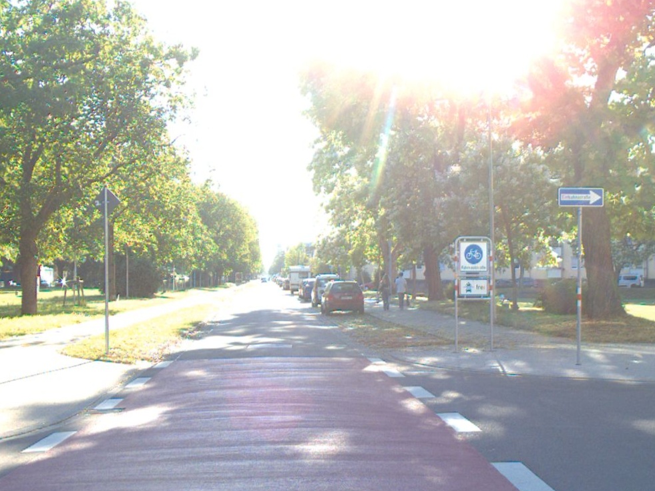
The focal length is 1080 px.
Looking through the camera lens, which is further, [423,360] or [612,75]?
[612,75]

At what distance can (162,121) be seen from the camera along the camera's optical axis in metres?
34.5

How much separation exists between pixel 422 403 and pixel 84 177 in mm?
26515

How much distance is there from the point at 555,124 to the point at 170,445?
18140mm

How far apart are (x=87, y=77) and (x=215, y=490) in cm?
2163

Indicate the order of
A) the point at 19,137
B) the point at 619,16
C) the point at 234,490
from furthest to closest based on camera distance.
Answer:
1. the point at 19,137
2. the point at 619,16
3. the point at 234,490

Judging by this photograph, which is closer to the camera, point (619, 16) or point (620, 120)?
point (619, 16)

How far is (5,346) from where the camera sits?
22231 mm

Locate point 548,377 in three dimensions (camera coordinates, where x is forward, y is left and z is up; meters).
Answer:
(16.48, -3.38, -1.93)

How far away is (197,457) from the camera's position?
917 cm

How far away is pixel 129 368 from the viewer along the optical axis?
62.8ft

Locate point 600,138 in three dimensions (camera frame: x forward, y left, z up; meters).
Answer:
(25.31, -6.38, 2.39)

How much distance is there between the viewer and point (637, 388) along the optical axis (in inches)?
570

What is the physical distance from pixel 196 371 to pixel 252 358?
8.22 ft

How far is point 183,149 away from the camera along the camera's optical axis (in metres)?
39.2

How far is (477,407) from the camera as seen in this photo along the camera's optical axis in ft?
40.0

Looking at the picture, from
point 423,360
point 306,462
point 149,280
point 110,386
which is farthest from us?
point 149,280

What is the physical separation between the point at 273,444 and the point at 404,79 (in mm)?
18946

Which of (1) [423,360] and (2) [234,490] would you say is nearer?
(2) [234,490]

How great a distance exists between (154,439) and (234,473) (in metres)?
2.33

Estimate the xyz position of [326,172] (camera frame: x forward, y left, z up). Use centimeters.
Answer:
(7681, 3, 497)

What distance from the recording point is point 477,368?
59.6 feet

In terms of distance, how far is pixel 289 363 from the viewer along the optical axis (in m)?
19.1
